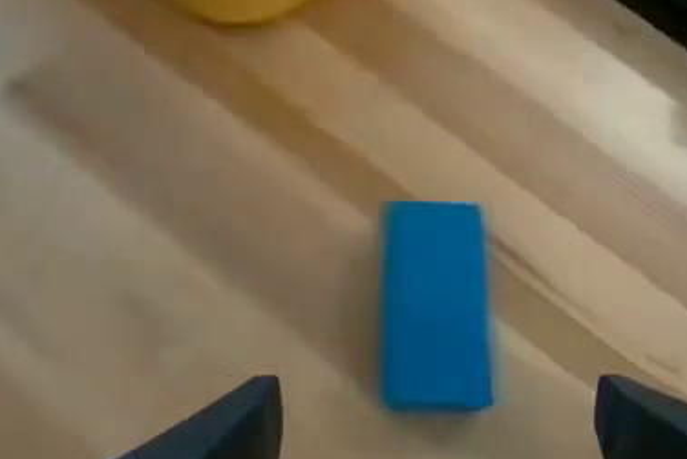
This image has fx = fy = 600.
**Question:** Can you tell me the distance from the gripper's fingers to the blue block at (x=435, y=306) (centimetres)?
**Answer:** 6.0

